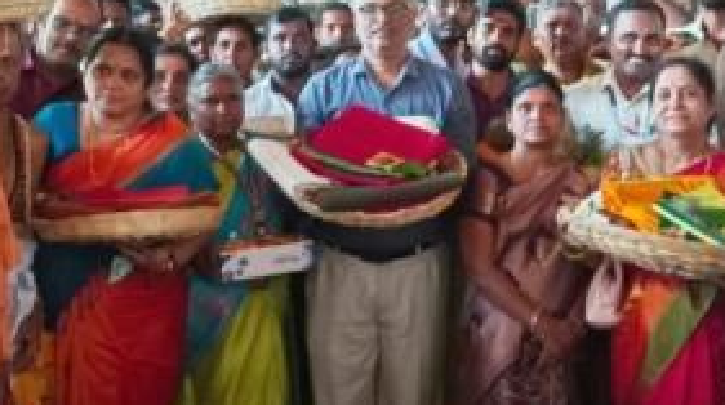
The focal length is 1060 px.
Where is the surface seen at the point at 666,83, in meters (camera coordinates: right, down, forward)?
(0.81, -0.32, 2.77)

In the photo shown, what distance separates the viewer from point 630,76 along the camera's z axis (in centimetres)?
367

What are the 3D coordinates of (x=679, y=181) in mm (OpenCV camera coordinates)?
(778, -50, 2555)

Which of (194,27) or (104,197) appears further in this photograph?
(194,27)

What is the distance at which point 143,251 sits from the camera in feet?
9.12

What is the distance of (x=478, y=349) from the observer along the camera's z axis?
9.67 ft

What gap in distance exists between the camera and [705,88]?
2745mm

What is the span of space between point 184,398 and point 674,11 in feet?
11.0

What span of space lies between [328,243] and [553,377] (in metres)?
0.81

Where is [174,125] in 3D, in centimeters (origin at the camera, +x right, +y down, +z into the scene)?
(-51, -21, 293)

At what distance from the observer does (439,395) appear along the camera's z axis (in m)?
3.38

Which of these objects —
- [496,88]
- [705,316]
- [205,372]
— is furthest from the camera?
[496,88]

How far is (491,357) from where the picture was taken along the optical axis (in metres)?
2.90

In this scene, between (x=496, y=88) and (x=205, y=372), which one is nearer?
(x=205, y=372)

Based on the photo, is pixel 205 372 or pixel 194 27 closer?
pixel 205 372

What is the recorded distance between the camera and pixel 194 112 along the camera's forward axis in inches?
126

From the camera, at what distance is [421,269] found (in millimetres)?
3220

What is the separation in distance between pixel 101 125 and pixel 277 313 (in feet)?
2.44

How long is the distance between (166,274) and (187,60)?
825 mm

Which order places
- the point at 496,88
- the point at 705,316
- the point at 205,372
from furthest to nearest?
the point at 496,88 → the point at 205,372 → the point at 705,316

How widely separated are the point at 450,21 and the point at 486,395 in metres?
1.67

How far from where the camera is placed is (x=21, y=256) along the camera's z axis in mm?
2682

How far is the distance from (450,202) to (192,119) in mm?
826
